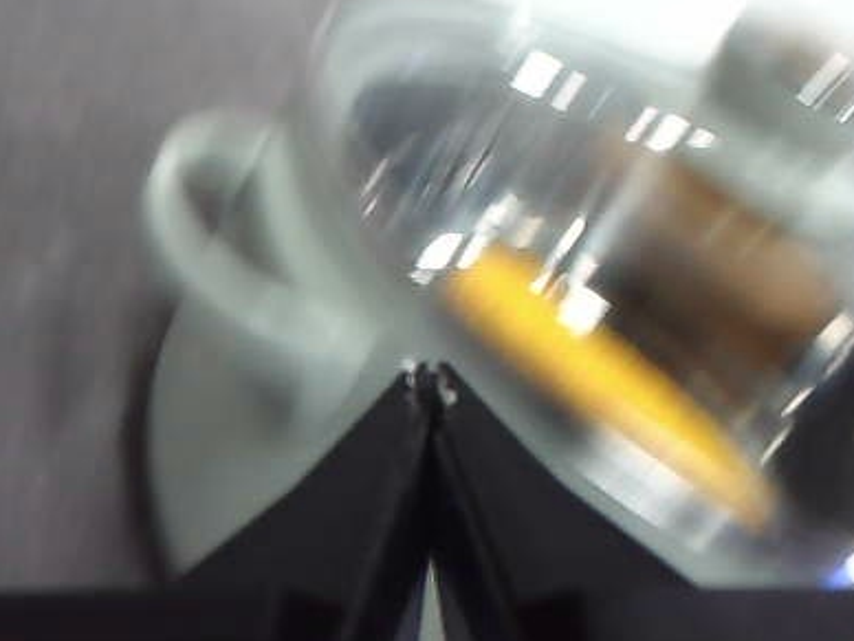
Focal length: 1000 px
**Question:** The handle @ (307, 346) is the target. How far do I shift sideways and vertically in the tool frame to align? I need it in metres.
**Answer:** left: 0.026 m, down: 0.036 m

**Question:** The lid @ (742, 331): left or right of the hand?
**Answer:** right

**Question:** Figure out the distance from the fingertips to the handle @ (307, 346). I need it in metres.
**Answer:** ~0.090 m

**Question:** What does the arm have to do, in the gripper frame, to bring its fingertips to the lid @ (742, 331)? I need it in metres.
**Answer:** right: 0.108 m, down: 0.092 m, forward: 0.190 m

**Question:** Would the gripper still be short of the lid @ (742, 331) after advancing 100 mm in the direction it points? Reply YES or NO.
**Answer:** YES

